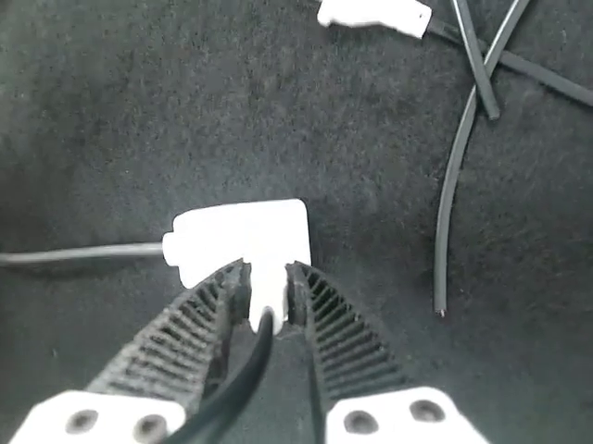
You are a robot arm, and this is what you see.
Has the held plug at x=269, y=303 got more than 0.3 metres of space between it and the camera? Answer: no
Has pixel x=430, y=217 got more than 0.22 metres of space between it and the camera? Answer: no
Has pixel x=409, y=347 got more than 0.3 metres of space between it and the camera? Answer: no
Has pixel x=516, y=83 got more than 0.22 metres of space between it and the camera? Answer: no
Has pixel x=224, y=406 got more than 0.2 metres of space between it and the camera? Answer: no
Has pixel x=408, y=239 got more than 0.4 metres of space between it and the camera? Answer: no
